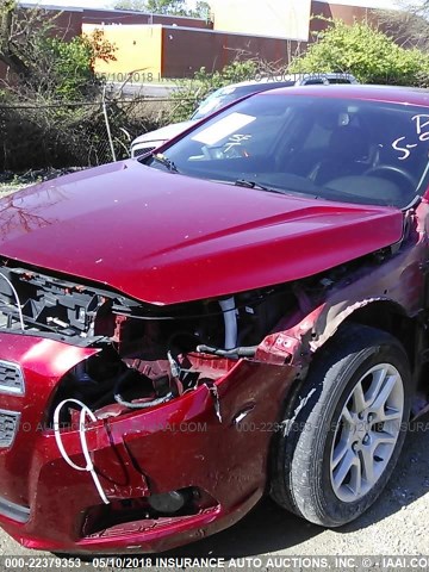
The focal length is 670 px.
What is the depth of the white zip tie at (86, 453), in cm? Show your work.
Edge pixels: (86, 404), (100, 499)
Physical size: about 31.8 cm
Apparent size = sqrt((100 - 86)^2 + (499 - 404)^2) = 96 px
Depth = focal length * physical size / apparent size = 670 * 31.8 / 96 = 221.9 cm
